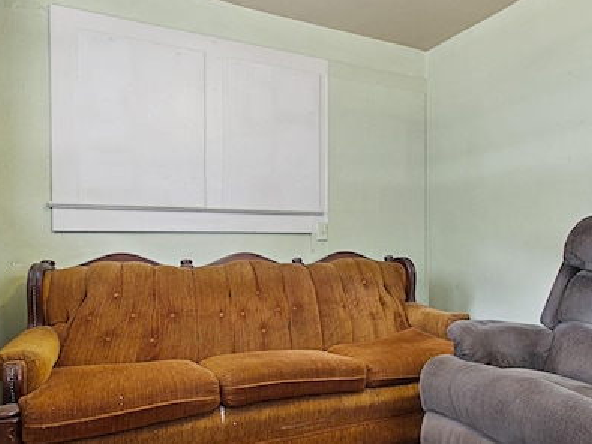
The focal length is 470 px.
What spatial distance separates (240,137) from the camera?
3.14m

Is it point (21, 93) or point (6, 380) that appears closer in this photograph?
point (6, 380)

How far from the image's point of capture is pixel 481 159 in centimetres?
320

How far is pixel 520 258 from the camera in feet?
9.36

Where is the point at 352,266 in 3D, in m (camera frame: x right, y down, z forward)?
(0.37, 0.29, 3.00)

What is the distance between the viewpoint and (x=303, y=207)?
329 cm

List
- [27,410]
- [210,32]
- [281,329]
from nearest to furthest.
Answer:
[27,410]
[281,329]
[210,32]

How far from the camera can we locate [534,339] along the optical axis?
204 cm

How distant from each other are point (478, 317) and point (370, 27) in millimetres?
2186

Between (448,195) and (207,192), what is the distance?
5.77 feet

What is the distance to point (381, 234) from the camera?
3.55m

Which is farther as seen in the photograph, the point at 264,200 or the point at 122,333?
the point at 264,200

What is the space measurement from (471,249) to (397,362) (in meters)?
1.34

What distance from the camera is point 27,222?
8.81 feet

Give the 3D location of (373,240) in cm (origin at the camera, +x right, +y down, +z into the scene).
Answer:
(60, 14, 351)

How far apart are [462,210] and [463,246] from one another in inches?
10.4

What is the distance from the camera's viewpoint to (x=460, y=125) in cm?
340

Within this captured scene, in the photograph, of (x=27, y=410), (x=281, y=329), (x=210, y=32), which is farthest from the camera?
(x=210, y=32)

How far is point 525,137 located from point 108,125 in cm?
250

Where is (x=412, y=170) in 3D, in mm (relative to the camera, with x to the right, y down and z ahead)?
(936, -407, 3692)

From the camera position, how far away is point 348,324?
2740 mm

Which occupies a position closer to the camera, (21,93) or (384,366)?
(384,366)

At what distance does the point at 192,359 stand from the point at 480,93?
254cm
